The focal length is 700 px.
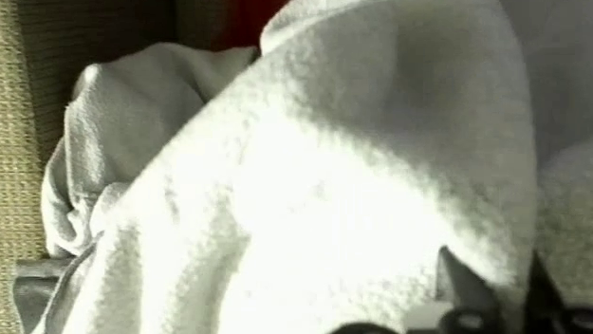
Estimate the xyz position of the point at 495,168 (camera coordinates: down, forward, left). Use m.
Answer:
(0.000, 0.156, -0.046)

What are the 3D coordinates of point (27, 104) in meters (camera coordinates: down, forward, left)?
(-0.039, 0.474, 0.172)

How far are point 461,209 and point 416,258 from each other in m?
0.02

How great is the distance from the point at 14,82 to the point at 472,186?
390mm

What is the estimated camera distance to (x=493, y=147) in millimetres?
160

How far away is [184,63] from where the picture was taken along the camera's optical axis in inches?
21.01

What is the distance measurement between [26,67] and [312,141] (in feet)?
1.15

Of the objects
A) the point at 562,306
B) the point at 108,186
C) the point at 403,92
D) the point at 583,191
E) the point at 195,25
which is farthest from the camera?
the point at 195,25

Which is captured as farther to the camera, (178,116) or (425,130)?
(178,116)

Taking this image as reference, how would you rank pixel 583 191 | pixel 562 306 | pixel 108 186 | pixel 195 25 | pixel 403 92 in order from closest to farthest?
pixel 562 306 → pixel 583 191 → pixel 403 92 → pixel 108 186 → pixel 195 25

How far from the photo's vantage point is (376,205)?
16.6 cm

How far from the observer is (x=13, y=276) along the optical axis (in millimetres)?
493

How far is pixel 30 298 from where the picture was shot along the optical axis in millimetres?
486

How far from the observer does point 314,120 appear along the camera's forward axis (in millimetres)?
174

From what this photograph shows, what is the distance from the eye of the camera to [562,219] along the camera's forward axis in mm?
160

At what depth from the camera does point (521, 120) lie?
164 millimetres

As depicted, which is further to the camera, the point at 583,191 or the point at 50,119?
the point at 50,119

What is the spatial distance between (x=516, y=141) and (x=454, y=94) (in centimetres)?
2.2

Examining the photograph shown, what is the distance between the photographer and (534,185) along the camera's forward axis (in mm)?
154

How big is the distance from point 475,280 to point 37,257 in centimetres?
41.3

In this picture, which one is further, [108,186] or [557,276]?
[108,186]

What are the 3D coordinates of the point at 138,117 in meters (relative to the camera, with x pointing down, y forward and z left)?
(-0.032, 0.479, 0.104)
